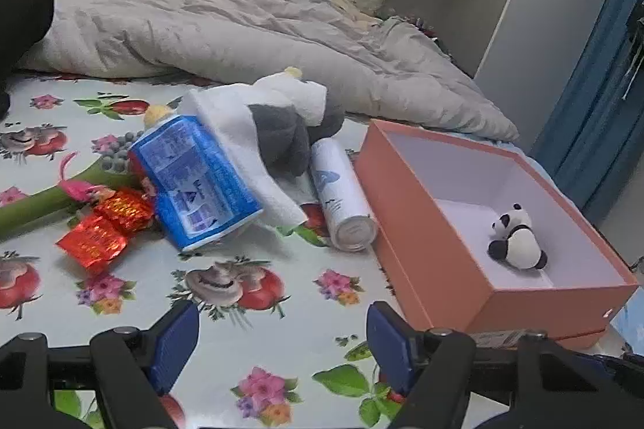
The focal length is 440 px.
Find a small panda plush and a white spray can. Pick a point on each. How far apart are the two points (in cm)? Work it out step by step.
Small panda plush: at (517, 243), depth ≈ 59.5 cm
White spray can: at (340, 202), depth ≈ 54.8 cm
Difference across the image ≈ 29.1 cm
Depth difference = 59.5 − 54.8 = 4.7 cm
Straight-line distance = √(difference across the image² + depth difference²) = √(29.1² + 4.7²) = 29.5 cm
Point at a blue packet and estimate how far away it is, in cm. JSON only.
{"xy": [195, 185], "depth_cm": 48.0}
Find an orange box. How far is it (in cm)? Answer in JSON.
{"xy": [430, 217], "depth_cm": 45.6}
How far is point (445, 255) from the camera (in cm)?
42.4
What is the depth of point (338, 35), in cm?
109.0
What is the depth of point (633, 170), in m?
1.906
